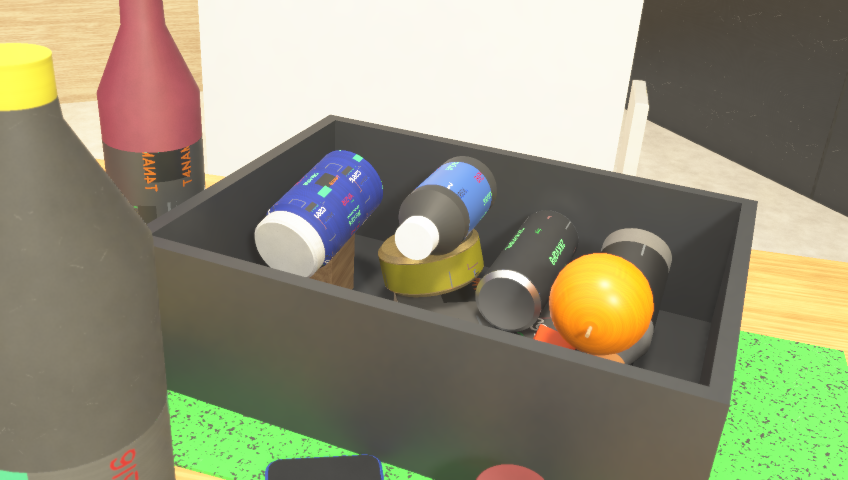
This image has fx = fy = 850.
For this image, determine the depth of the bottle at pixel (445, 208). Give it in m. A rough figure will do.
0.64
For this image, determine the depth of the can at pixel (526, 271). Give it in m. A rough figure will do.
0.65
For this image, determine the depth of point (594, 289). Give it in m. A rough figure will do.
0.54
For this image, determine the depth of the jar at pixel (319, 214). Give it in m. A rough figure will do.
0.65
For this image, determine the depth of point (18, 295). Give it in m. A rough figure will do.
0.30
